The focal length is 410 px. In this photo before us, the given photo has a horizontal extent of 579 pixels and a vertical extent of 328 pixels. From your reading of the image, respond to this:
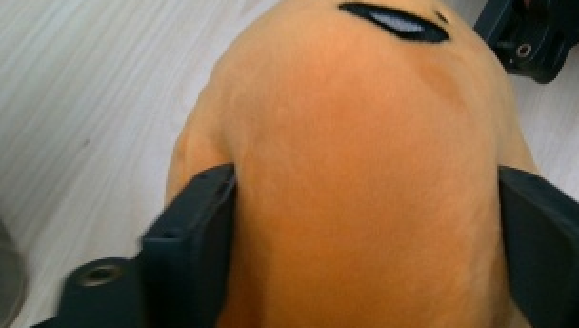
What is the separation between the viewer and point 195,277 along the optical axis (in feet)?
0.226

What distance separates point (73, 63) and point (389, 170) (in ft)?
0.756

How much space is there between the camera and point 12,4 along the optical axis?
27.9 cm

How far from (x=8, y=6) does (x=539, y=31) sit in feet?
0.996

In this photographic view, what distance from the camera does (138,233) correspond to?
200 millimetres

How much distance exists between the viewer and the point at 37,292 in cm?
19.5

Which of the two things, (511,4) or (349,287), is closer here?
(349,287)

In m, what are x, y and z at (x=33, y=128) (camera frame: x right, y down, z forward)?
(-0.137, -0.019, 0.235)

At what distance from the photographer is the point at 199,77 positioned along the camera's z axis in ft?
0.769

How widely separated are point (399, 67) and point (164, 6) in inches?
8.44

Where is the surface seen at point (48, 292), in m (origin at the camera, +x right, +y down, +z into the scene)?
(-0.108, 0.058, 0.194)

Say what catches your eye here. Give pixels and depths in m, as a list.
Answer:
- toy [362,203]: 0.080 m

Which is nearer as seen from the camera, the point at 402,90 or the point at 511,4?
the point at 402,90

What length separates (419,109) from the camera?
0.082 meters

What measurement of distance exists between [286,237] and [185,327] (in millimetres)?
25

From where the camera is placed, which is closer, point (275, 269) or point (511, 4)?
point (275, 269)

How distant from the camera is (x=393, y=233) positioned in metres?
0.079

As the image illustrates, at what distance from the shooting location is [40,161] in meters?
0.225
